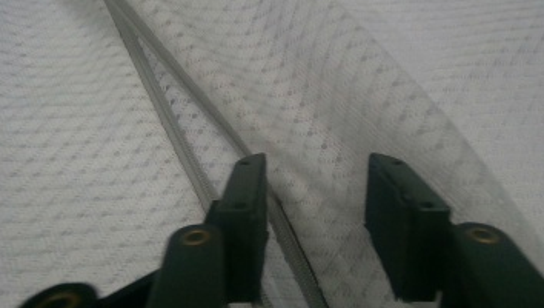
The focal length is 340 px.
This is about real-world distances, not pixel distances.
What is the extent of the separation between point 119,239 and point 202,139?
0.166 ft

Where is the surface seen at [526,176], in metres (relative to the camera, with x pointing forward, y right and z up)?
(0.132, 0.105, -0.009)

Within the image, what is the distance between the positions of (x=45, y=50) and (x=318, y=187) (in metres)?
0.161

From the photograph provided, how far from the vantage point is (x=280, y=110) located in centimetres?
13.2

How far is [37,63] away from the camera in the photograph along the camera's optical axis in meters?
0.173

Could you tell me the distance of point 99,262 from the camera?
0.129 metres

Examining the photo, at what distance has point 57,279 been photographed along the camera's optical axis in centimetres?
12.5

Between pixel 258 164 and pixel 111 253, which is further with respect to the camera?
pixel 111 253

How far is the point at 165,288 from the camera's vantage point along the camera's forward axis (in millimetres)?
57

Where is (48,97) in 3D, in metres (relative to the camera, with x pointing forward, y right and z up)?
(0.164, -0.106, 0.027)

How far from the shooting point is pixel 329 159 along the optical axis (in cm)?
11.7

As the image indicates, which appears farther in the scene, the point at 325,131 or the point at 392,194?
the point at 325,131

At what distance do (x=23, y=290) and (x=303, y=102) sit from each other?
0.402 feet

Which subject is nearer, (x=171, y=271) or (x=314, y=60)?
(x=171, y=271)

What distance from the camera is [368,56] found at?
144 mm

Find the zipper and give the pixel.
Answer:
(163, 110)

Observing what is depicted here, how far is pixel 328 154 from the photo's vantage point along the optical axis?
0.389ft
